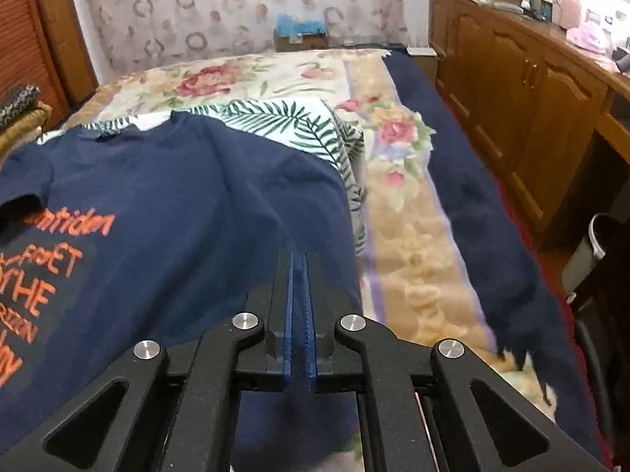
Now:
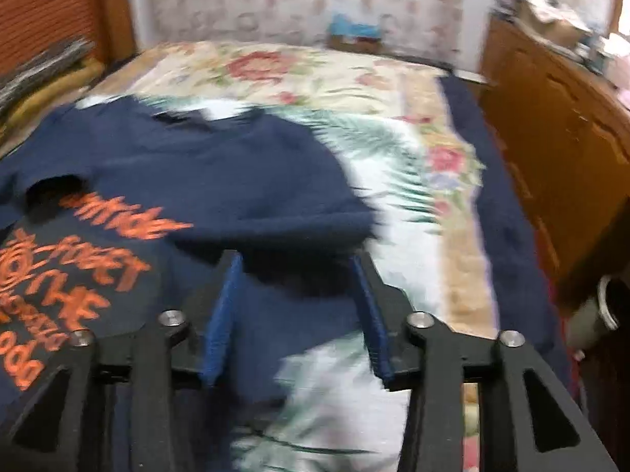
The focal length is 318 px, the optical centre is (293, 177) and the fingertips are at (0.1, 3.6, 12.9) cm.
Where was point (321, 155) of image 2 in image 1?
[232, 141]
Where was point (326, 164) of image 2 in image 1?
[239, 148]
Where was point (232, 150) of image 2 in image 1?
[156, 151]
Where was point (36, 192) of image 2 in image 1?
[3, 219]
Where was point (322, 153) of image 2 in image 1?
[233, 139]
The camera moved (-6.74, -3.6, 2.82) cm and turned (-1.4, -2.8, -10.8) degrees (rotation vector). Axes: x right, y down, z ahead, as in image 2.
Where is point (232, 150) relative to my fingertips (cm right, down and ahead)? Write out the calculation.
Same point in image 1: (156, 151)
Lens distortion: too large to triangulate
Estimated depth ≈ 28.6 cm
Right of the camera = (x − centre x) × depth ÷ focal length = (232 − 293) × 28.6 ÷ 318 = -5.5 cm
Down from the camera = (y − centre y) × depth ÷ focal length = (150 − 177) × 28.6 ÷ 318 = -2.4 cm
Offset = (right, down, depth) − fingertips = (-5.5, -2.4, 28.6) − (0.1, 3.6, 12.9) = (-5.6, -6.0, 15.7) cm
Between the fingers? no
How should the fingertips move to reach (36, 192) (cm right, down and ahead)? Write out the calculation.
Same point in image 1: (3, 219)
Lens distortion: too large to triangulate
Estimated depth ≈ 23.1 cm
Right of the camera ≈ -24.8 cm
Down from the camera ≈ 1.5 cm
Offset = (right, down, depth) − fingertips = (-24.8, 1.5, 23.1) − (0.1, 3.6, 12.9) = (-24.9, -2.1, 10.2) cm
Between the fingers? no
